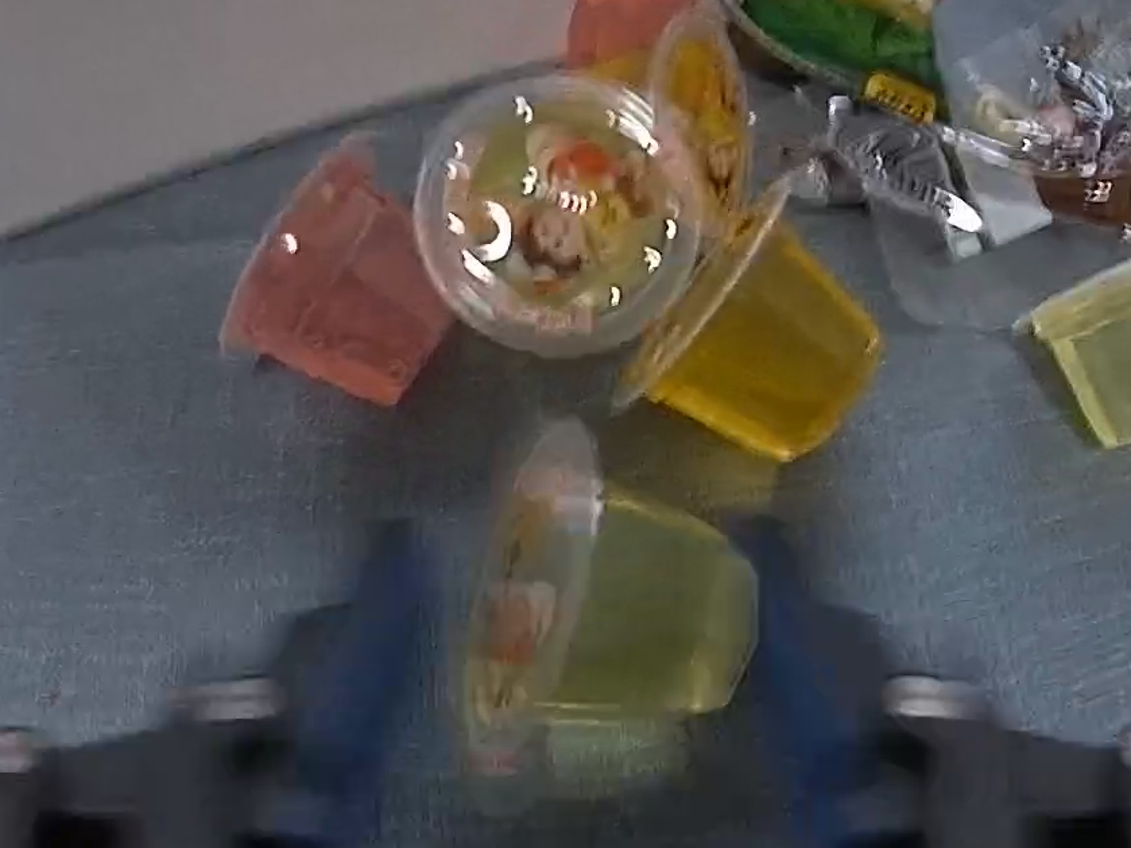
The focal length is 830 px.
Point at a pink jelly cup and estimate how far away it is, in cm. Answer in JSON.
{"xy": [344, 297], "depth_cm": 12.8}
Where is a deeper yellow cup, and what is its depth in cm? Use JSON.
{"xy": [769, 344], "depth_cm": 12.9}
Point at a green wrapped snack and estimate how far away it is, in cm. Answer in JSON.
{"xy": [849, 7], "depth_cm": 18.5}
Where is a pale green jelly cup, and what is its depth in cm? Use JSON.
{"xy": [627, 607], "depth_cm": 9.8}
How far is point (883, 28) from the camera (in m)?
0.18
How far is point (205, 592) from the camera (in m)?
0.12
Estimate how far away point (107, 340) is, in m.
0.16
